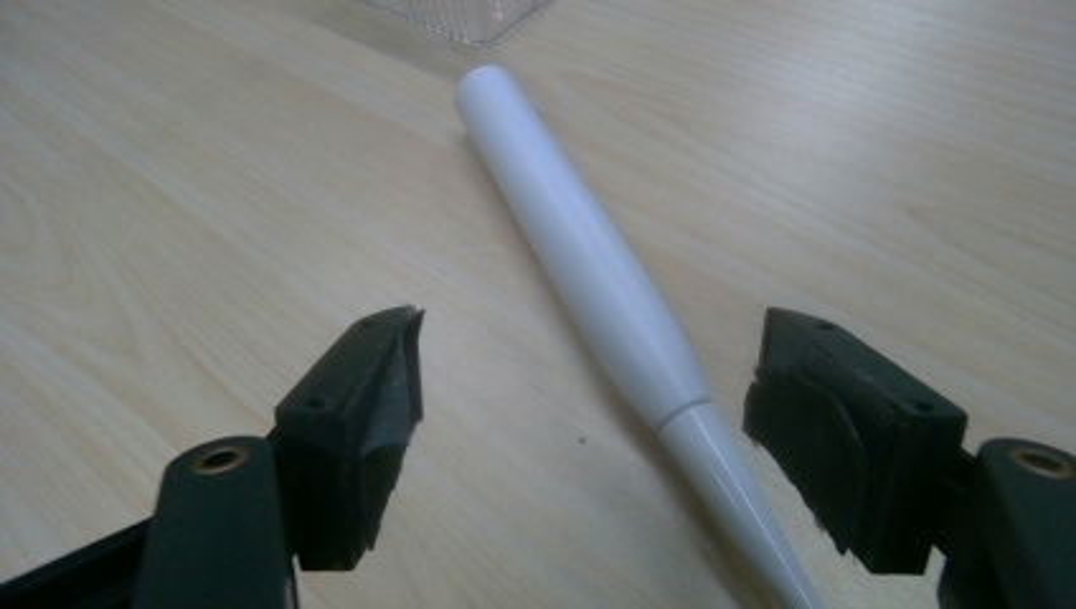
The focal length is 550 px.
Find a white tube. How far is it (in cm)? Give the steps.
Position in the image: (617, 310)
Endpoints: (604, 364), (673, 321)
Apparent span = sqrt((673 - 604)**2 + (364 - 321)**2) = 81 px
Physical span ~ 2.3 cm
Depth = focal length * physical span / apparent span = 550 * 2.3 / 81 = 15.6 cm
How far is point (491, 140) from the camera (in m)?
0.197
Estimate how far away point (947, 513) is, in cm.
6.7
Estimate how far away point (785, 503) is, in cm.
14.0
